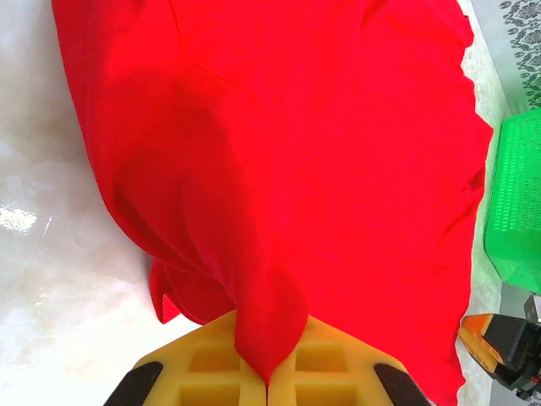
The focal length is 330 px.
Say the depth of pixel 505,58. In cm, please. -> 62.2
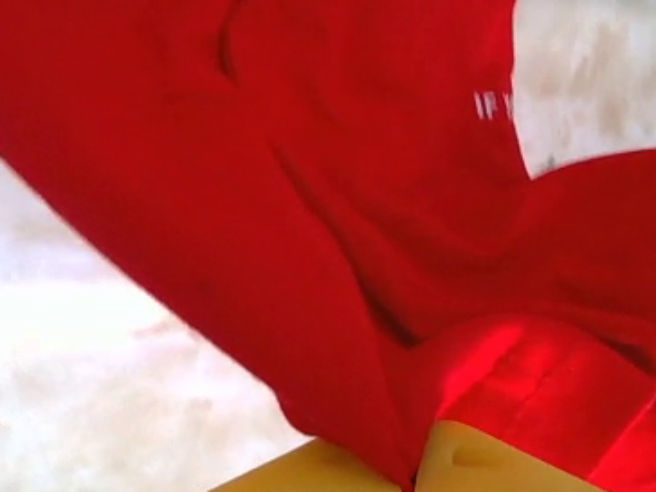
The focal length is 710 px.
Say the depth of pixel 606,91. In cm, please. -> 33.3
